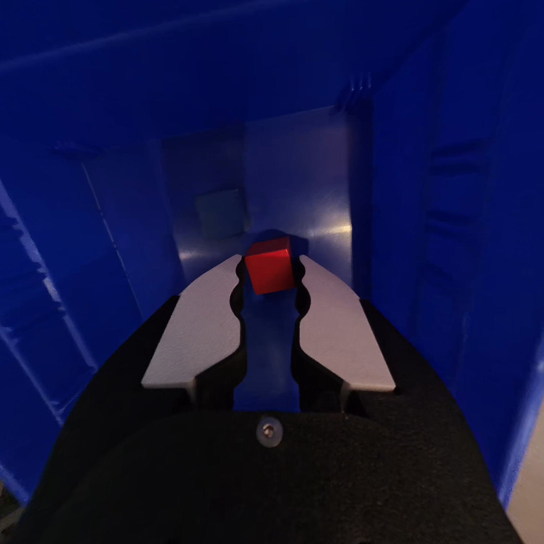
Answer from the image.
Prompt: What's the distance to the spot at pixel column 308, row 219 from the camera position? Tell me briefly.
Response: Approximately 6.1 inches.

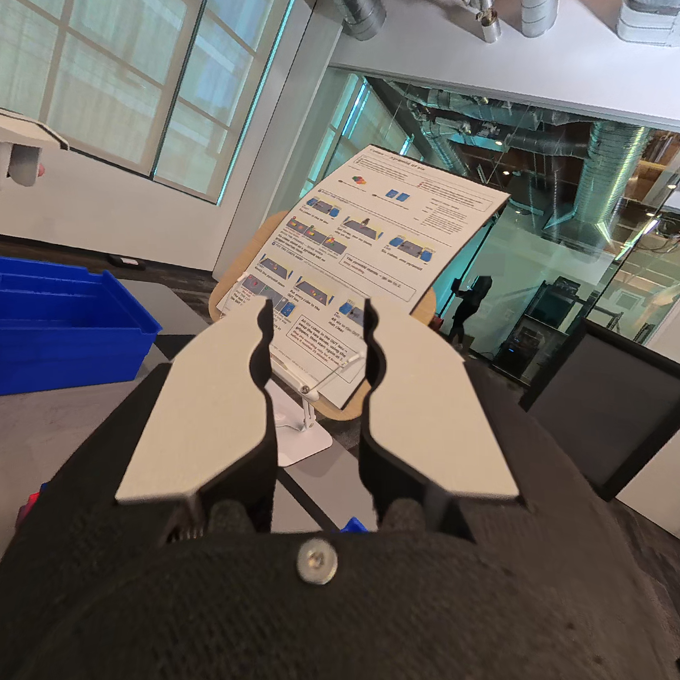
Prompt: What's the distance to the spot at pixel column 434, row 206 from the camera position? Tell me briefly.
Response: Approximately 21.9 inches.

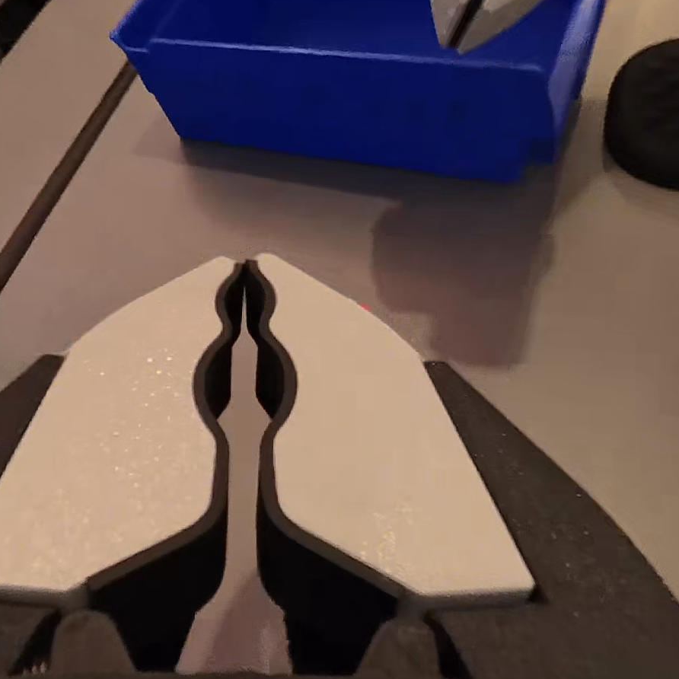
Prompt: What's the distance to the spot at pixel column 636, row 534 from the camera position? Tell me briefly.
Response: Approximately 12.0 inches.

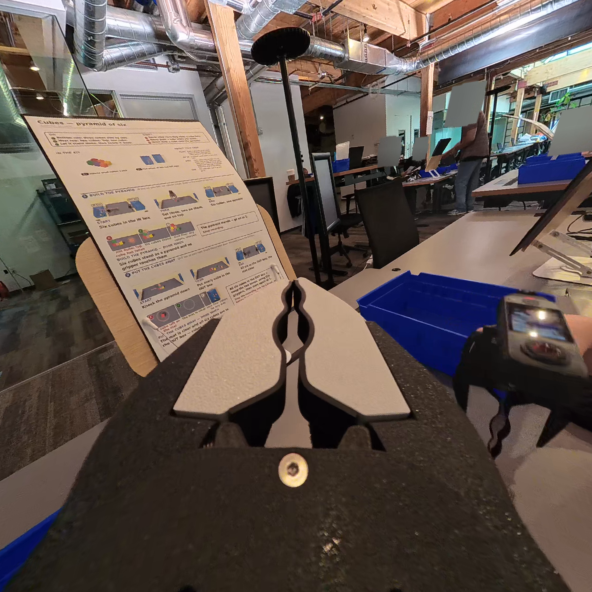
Prompt: What's the distance to the spot at pixel column 572, row 562 from the camera position? Tell me briefly.
Response: Approximately 9.2 inches.

